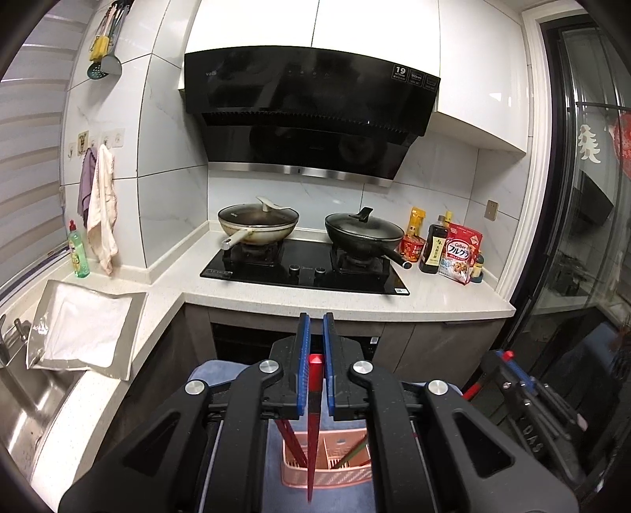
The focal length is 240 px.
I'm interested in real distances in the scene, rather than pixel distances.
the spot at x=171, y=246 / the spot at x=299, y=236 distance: 630 millimeters.
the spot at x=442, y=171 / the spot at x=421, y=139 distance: 210 millimeters.
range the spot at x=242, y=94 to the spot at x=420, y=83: 608 millimeters.
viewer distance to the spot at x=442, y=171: 1140 millimeters.
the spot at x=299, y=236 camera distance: 1231 millimeters.
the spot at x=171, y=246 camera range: 836 millimeters.
